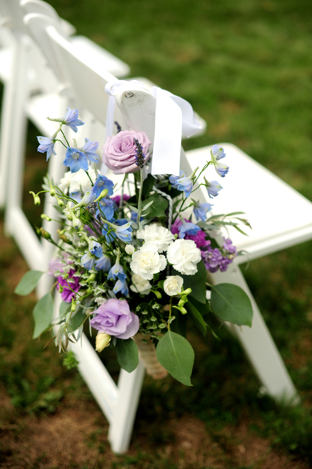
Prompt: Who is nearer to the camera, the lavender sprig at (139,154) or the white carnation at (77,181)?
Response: lavender sprig

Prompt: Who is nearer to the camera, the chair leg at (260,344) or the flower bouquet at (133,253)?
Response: flower bouquet

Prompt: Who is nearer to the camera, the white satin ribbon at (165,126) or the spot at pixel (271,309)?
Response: white satin ribbon at (165,126)

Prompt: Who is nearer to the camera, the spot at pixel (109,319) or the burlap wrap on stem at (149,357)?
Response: spot at pixel (109,319)

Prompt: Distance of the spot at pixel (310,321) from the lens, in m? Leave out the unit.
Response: 1.304

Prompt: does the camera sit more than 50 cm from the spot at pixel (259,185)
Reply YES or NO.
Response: YES

